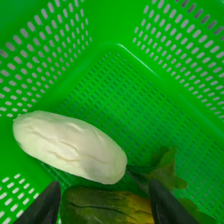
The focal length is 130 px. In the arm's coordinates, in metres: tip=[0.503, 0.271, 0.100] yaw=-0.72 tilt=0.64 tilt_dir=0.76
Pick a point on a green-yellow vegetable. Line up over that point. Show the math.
Green-yellow vegetable: pixel (107, 209)
Going straight down, the gripper lands at: (99, 172)
Offset right in the image: about 0.008 m
Offset up in the image: about -0.033 m
Image right, in the arm's axes = (cos(yaw), sin(yaw)) = (cos(-0.72), sin(-0.72)) = (0.752, -0.659)
Image up, in the arm's axes = (-sin(yaw), cos(yaw)) = (0.659, 0.752)
Move = offset right * image right + offset up * image up = 0.008 * (0.752, -0.659) + (-0.033) * (0.659, 0.752) = (-0.016, -0.030) m
Target = tip + move = (0.503, 0.271) + (-0.016, -0.030) = (0.487, 0.241) m
Length of the move = sqrt((-0.016)^2 + (-0.030)^2) = 0.034 m
Already lined up (within 0.02 m)? 0.034 >= 0.02, so no
